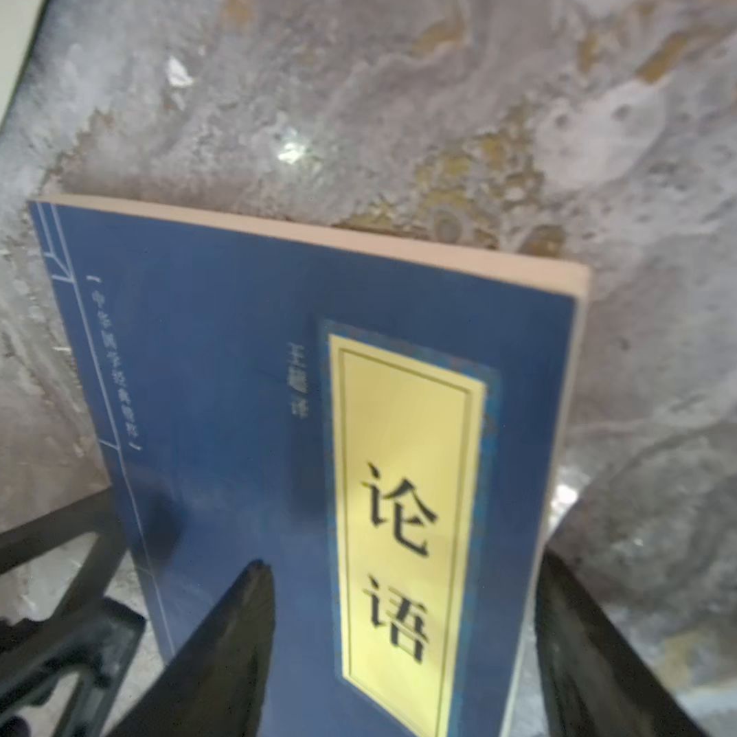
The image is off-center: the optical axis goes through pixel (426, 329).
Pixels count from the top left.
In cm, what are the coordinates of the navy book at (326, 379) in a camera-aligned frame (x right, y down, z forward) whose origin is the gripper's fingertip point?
-1.7, -4.1, -0.5
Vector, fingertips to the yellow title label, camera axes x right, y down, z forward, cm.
-0.1, -3.7, -1.2
